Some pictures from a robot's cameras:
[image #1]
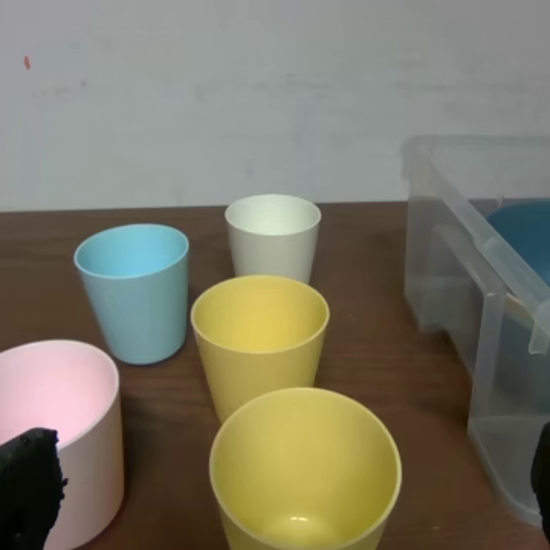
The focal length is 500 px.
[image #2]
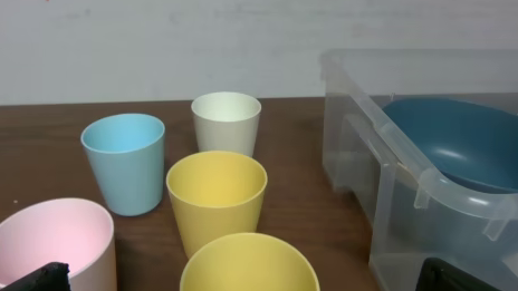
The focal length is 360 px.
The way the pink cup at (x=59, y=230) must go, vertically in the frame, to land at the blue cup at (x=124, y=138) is up.
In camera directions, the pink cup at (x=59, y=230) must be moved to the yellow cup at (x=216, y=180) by 11.0 centimetres right, 3.2 centimetres up and 6.0 centimetres forward.
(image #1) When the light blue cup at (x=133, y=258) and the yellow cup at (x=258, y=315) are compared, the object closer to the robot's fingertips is the yellow cup.
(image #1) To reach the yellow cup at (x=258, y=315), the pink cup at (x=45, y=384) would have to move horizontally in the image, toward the right.
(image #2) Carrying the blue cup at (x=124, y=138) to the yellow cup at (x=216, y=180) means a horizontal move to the right in the frame.
